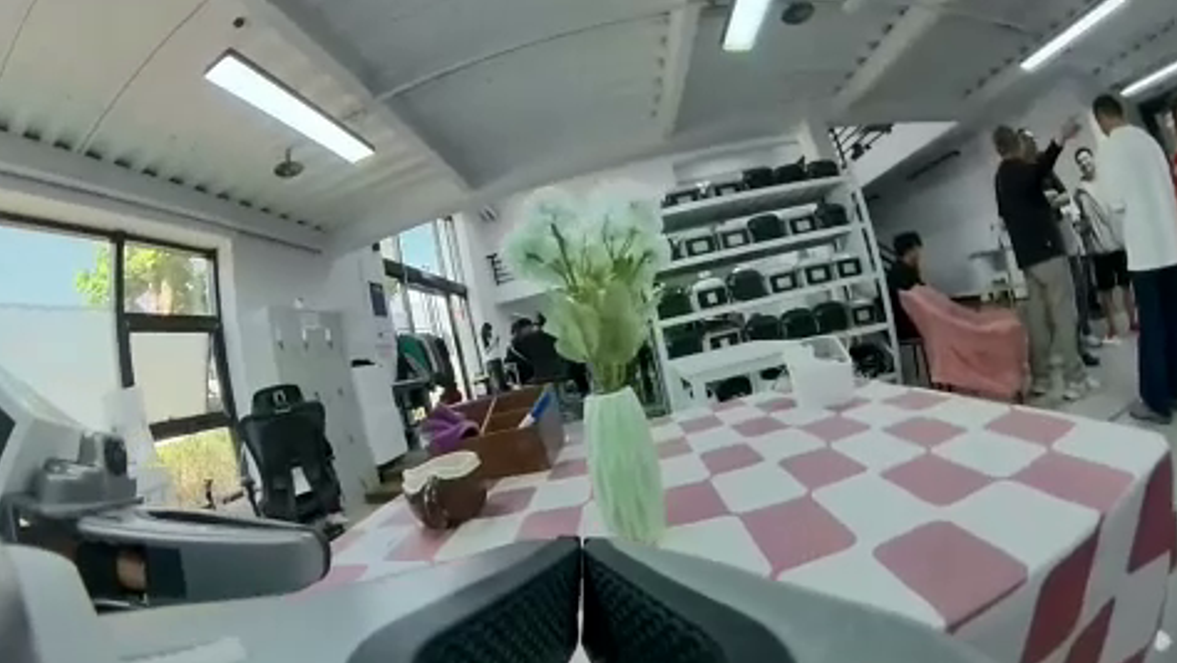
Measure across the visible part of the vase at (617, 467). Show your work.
Real size ≈ 5.3 cm
Endpoints: (588, 472), (660, 461)
Apparent size = √((660 - 588)² + (472 - 461)²) = 73 px
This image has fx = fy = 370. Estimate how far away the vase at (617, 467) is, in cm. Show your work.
Distance from the camera = focal length · real size / apparent size = 370 · 5.3 / 73 = 26.9 cm
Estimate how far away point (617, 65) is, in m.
2.323
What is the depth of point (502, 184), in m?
3.342
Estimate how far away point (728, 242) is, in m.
2.772
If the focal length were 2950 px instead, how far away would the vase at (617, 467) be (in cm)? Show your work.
Distance from the camera = focal length · real size / apparent size = 2950 · 5.3 / 73 = 214.2 cm
